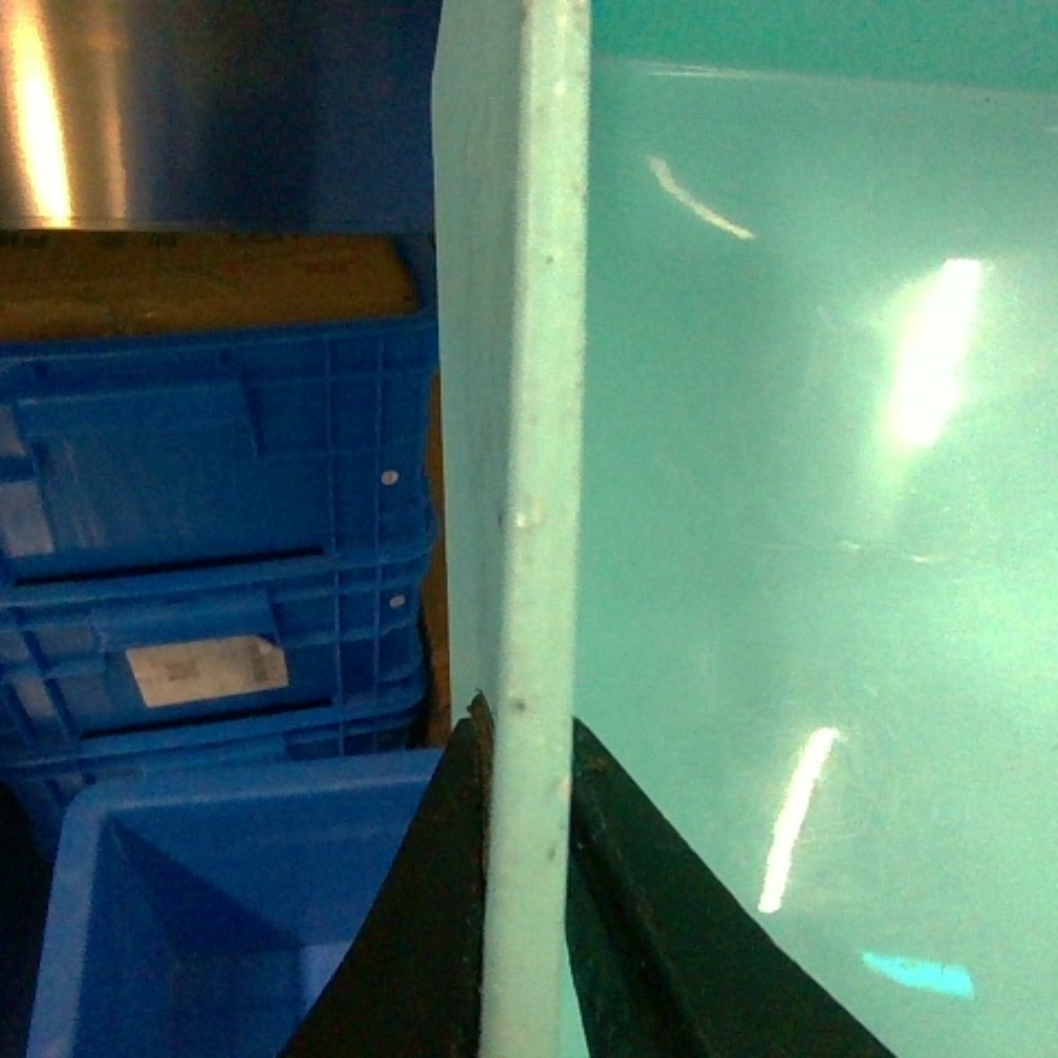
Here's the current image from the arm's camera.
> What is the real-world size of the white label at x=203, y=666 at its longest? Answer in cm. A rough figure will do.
9 cm.
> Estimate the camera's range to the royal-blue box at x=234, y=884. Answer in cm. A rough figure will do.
45 cm.
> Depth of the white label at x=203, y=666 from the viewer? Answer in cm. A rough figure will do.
56 cm.
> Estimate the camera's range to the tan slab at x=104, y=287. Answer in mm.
444 mm.
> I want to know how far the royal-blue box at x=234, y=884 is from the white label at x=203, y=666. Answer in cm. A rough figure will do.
15 cm.
